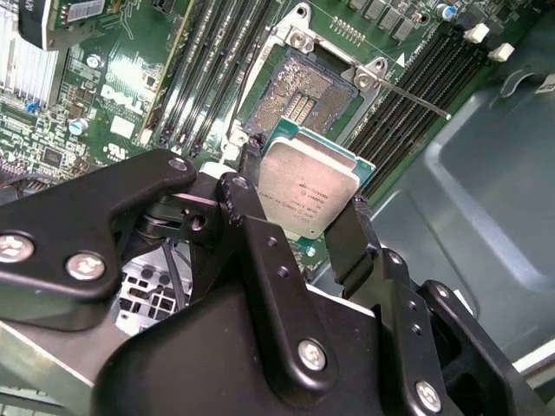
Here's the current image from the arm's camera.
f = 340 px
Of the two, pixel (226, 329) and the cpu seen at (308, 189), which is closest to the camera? pixel (226, 329)
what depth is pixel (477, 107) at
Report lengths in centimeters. 22 cm
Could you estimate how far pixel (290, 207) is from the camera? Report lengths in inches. 6 in
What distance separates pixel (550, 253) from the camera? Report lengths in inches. 6 in
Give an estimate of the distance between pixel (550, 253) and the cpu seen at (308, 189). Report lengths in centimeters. 10 cm
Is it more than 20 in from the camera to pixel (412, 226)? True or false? false
